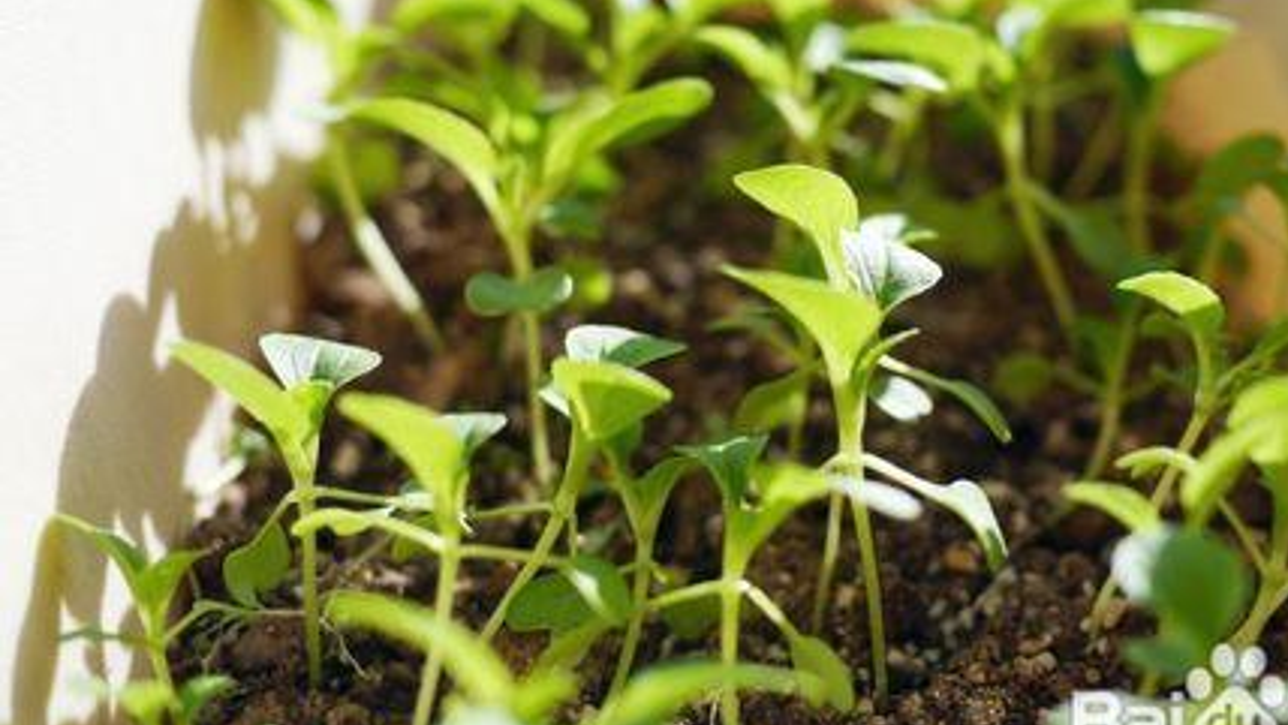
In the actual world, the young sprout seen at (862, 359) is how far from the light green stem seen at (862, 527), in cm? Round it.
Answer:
Just about 3 cm.
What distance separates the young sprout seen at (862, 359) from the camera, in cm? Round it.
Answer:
Its depth is about 30 cm.
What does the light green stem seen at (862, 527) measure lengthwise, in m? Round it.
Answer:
Maybe 0.04 m.
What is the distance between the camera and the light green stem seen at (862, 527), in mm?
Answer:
I'd say 317 mm.
